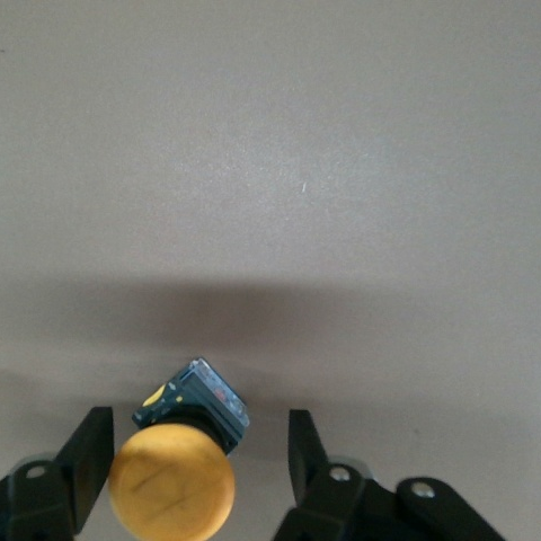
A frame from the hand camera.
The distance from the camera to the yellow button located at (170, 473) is 5.0 in.
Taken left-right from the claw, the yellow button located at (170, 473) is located 0.3 in to the left.
